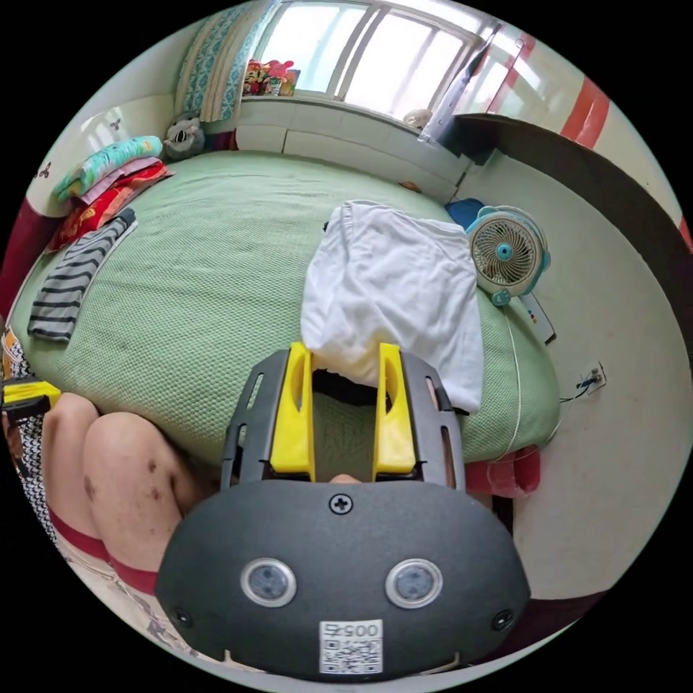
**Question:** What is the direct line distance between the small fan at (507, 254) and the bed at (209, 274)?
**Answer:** The distance from the small fan at (507, 254) to the bed at (209, 274) is 72.5 centimetres.

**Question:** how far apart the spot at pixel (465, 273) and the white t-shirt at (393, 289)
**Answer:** Straight-line distance, the spot at pixel (465, 273) to the white t-shirt at (393, 289): 18.0 centimetres.

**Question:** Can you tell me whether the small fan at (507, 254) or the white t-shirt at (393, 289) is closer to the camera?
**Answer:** Between the small fan at (507, 254) and the white t-shirt at (393, 289), the lens is nearest to the white t-shirt.

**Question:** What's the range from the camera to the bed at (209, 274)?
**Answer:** Seen from the camera, the bed at (209, 274) lies at a depth of 29.3 centimetres.

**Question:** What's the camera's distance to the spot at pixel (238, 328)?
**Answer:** The spot at pixel (238, 328) lies at roughly 26.5 centimetres from the camera.

